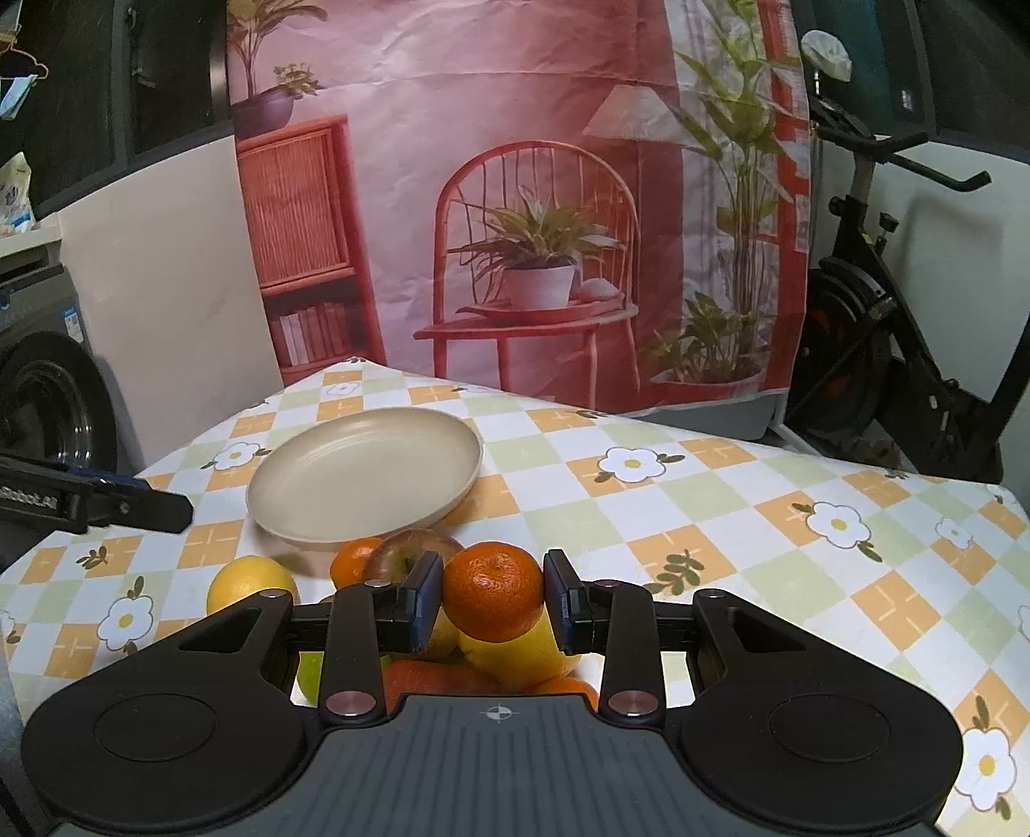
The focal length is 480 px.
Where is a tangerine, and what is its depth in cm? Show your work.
Location: (491, 583)
Edges: (492, 541), (492, 642)
Size in the image = 642 - 541 = 101 px
True size ~ 3.1 cm
Depth = focal length * true size / size in the image = 480 * 3.1 / 101 = 14.7 cm
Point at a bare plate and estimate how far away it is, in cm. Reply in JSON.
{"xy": [391, 469], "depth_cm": 40.7}
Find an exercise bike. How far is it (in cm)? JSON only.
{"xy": [849, 382], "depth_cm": 99.7}
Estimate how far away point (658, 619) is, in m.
0.09
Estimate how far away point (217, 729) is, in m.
0.04
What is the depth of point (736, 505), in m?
0.33
